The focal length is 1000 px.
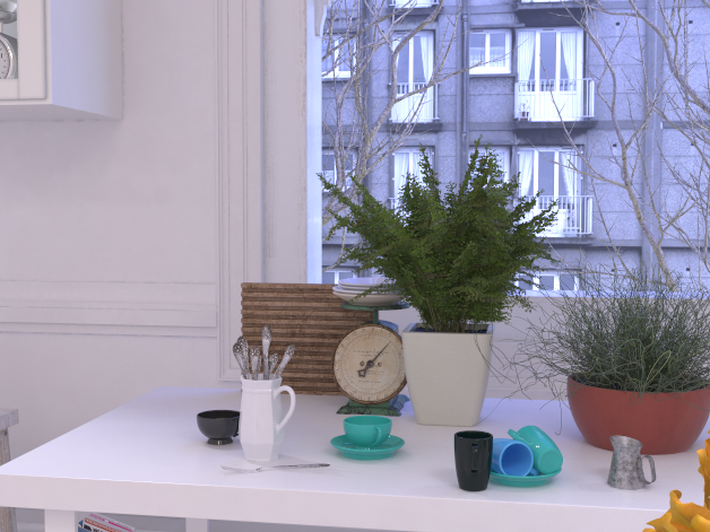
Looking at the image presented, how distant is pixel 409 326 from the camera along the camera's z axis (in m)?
1.88

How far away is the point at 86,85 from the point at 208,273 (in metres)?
0.54

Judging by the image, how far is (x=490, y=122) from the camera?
5.63 meters

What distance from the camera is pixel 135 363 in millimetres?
2524

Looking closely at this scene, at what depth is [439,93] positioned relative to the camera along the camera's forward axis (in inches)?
223

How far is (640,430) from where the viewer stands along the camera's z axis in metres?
1.61

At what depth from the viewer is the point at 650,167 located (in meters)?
5.51

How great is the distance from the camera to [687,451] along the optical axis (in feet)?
5.44

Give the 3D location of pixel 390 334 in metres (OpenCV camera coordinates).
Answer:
(0.07, 0.13, 1.96)

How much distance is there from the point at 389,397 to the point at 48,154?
1165 mm

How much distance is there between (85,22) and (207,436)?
1.09 metres

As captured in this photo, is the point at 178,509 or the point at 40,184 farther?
the point at 40,184

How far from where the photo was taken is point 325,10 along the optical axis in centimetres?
254

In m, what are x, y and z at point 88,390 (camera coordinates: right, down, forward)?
(-0.68, 0.32, 2.55)

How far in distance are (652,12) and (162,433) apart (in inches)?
177

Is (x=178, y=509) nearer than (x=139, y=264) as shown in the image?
Yes

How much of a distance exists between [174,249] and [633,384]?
50.5 inches

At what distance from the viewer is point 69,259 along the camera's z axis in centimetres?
254

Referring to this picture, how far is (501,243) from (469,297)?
0.38ft

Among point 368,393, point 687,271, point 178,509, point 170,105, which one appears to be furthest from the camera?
point 687,271

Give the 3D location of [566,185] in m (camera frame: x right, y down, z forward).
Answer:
(1.17, -0.45, 5.59)

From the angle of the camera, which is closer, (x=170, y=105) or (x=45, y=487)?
(x=45, y=487)

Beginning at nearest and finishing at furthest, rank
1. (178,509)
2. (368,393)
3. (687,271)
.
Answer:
(178,509), (368,393), (687,271)
